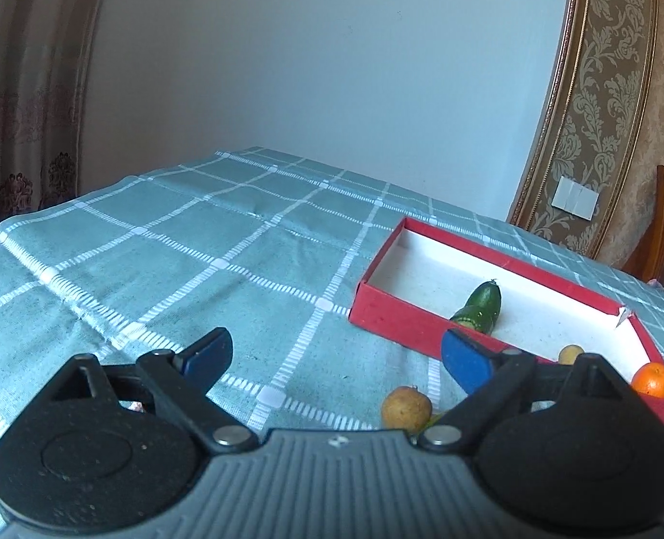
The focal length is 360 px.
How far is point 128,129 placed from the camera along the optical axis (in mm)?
806

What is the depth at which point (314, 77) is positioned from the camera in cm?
77.9

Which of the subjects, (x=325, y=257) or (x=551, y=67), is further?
(x=551, y=67)

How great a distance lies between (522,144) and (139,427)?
991 millimetres

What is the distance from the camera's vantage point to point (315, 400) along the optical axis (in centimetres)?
18.4

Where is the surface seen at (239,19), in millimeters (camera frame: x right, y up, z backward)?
(-233, 609, -705)

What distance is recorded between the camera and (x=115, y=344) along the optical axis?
17.5 centimetres

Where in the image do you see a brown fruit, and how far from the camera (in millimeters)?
(406, 408), 169 millimeters

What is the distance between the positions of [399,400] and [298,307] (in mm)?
112

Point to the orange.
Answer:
(652, 379)

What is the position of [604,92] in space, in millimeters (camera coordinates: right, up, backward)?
(772, 484, -703)

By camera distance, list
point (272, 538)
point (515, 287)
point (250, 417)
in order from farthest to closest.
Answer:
1. point (515, 287)
2. point (250, 417)
3. point (272, 538)

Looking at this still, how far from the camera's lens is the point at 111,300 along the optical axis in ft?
0.658

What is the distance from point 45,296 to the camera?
179 mm

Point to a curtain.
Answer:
(21, 99)

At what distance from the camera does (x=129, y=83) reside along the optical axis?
0.748 meters

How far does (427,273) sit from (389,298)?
13.6 centimetres

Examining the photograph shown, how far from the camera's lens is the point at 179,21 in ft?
2.262

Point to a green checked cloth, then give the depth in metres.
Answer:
[180,253], 0.277 metres

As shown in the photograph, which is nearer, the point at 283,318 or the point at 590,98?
the point at 283,318

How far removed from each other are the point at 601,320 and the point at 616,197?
0.802m
